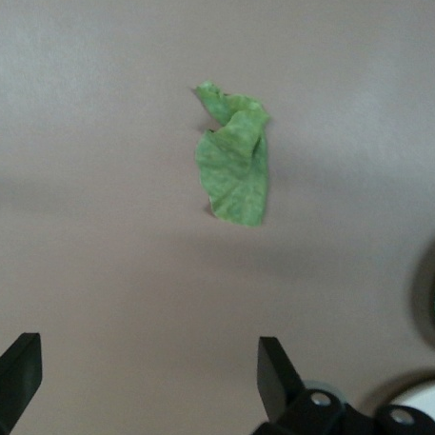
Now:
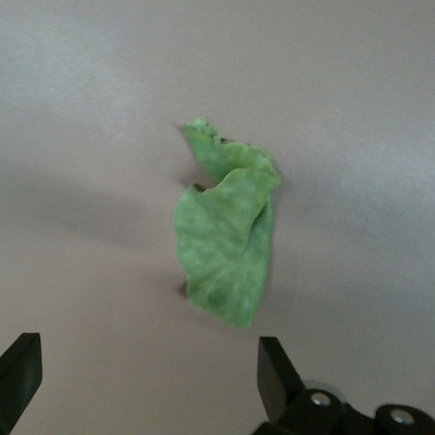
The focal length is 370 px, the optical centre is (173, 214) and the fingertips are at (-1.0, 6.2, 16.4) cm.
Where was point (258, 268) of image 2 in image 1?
[260, 183]
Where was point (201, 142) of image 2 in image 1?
[210, 98]
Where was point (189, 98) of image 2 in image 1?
[197, 68]
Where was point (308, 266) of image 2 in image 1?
[295, 177]
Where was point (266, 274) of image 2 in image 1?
[266, 186]
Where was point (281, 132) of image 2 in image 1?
[265, 84]
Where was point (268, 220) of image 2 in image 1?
[263, 147]
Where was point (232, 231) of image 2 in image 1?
[239, 158]
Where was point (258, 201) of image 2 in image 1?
[255, 132]
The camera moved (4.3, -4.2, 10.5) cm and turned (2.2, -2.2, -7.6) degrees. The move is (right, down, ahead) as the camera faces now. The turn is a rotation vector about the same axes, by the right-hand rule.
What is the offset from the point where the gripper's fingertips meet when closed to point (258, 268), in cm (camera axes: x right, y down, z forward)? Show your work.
In image 1: (260, 183)
Lens distortion: small
Corrected for the turn = (260, 183) rotated by (-2.2, 2.2, 7.6) degrees = (277, 210)
Parallax in y = 210 - 268 = -58 px
Pixels from centre = 210 - 214 = -4 px
Depth = (focal length · move down - pixels from centre · move ahead) / parallax = (370 · (-4.2) - (-4) · 10.5) / (-58) = (-1554 - (-42)) / (-58) = -1512 / (-58) = 26.1 cm
Right of the camera = (x - centre x) · depth / focal length = (258 - 173) · 26.1 / 370 = 6.0 cm
Down from the camera = (y - centre y) · depth / focal length = (268 - 214) · 26.1 / 370 = 3.8 cm
Offset = (right, down, depth) - fingertips = (6.0, 3.8, 26.1) - (-1.0, 6.2, 16.4) = (7.0, -2.4, 9.7) cm
Between the fingers? no
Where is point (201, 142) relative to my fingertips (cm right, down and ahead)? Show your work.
In image 1: (210, 98)
Lens distortion: small
Corrected for the turn = (210, 98) rotated by (-2.2, 2.2, 7.6) degrees = (238, 120)
Parallax in x = 238 - 201 = 37 px
Pixels from centre = 238 - 173 = 65 px
Depth = (focal length · move right - pixels from centre · move ahead) / parallax = (370 · 4.3 - 65 · 10.5) / 37 = (1591 - 682.5) / 37 = 908.5 / 37 = 24.6 cm
Right of the camera = (x - centre x) · depth / focal length = (201 - 173) · 24.6 / 370 = 1.9 cm
Down from the camera = (y - centre y) · depth / focal length = (142 - 214) · 24.6 / 370 = -4.8 cm
Offset = (right, down, depth) - fingertips = (1.9, -4.8, 24.6) - (-1.0, 6.2, 16.4) = (2.9, -11.0, 8.2) cm
Between the fingers? no
